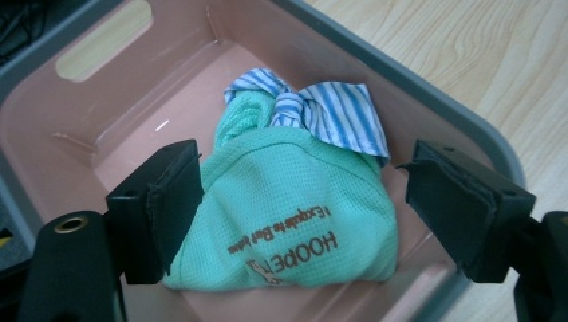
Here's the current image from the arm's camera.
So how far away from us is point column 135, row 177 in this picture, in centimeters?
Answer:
7.8
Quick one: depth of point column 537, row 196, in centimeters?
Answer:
19.9
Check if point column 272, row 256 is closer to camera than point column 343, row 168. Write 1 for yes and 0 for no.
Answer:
1
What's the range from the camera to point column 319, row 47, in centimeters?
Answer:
18.6
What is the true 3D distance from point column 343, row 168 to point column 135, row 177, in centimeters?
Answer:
14.0
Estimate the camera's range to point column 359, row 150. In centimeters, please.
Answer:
17.4
